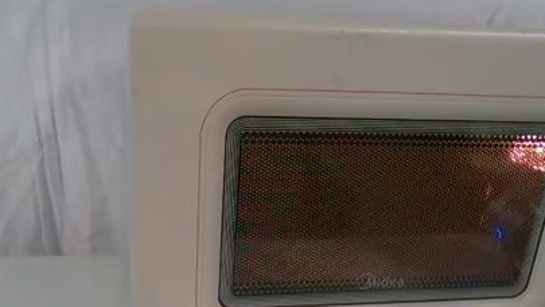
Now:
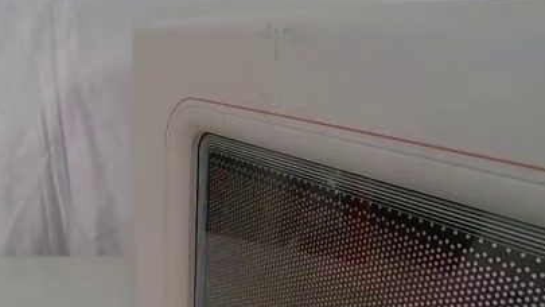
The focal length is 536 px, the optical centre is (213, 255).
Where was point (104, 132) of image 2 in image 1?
[97, 131]
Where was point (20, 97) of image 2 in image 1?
[13, 96]
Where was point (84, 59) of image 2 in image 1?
[77, 58]
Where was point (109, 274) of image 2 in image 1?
[103, 272]
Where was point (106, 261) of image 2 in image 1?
[100, 260]
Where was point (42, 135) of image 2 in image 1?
[35, 133]
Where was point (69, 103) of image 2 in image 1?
[62, 101]
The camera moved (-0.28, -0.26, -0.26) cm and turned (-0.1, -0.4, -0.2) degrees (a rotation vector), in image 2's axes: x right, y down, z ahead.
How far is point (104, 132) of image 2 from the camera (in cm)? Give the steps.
Match in image 1: (97, 131)
Lens distortion: small
With the camera's turn undone = (97, 131) rotated by (0.1, 0.4, 0.2) degrees = (101, 130)
Disparity in x = 101 - 104 = -3 px, too small to triangulate
Estimated depth: about 64.5 cm
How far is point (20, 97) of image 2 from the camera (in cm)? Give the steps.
Match in image 1: (13, 96)
Lens distortion: small
With the camera's turn undone = (13, 96) rotated by (0.1, 0.4, 0.2) degrees = (18, 95)
Disparity in x = 18 - 20 = -2 px, too small to triangulate
Estimated depth: about 62.0 cm
